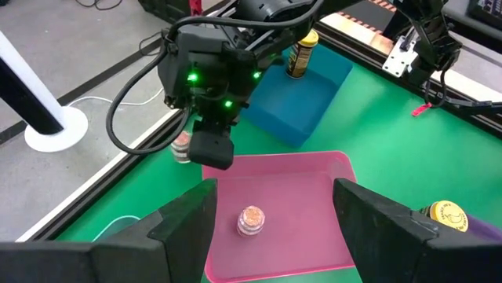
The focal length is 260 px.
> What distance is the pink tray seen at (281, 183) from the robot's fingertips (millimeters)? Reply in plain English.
The Euclidean distance from the gripper fingertips to the pink tray is 375 millimetres.
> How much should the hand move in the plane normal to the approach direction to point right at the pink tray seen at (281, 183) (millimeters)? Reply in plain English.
To line the gripper up with the pink tray seen at (281, 183) in its own frame, it should move 41 millimetres to the right and 177 millimetres down.
